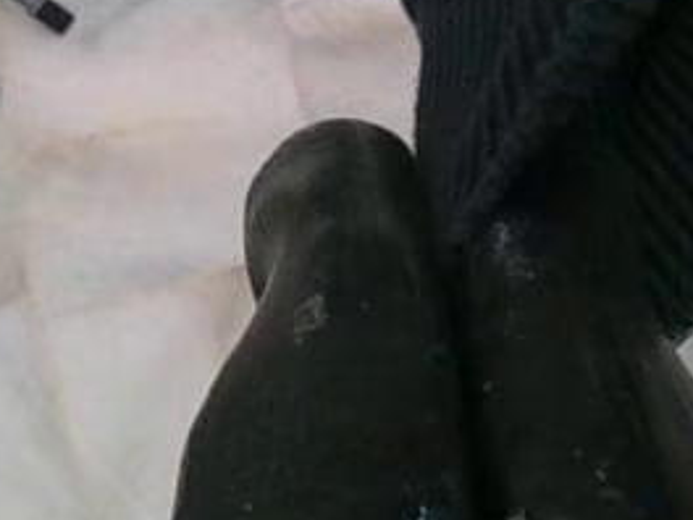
[request] Is the point at (x=363, y=77) more in the foreground than the point at (x=408, y=340)? Answer yes or no.
[reply] no
[request] In this picture, how far from the camera is the point at (x=418, y=166) (millimeters)?
[reply] roughly 84 millimetres
[request] How far apart are the point at (x=418, y=166) and the point at (x=408, y=340) in real space, point to point (millimeters)?
[reply] roughly 23 millimetres
[request] So how far away from us is the point at (x=683, y=106) in this picture (millimeters)?
[reply] roughly 87 millimetres
[request] Report the depth value at the point at (x=108, y=9). (in millimeters)
[reply] roughly 910 millimetres
[request] Which lies at a shorter distance from the camera: the point at (x=148, y=392) or the point at (x=497, y=106)?
[reply] the point at (x=497, y=106)
[request] What's the distance between the point at (x=497, y=106) and the point at (x=148, y=392) (millimeters)?
[reply] roughly 806 millimetres
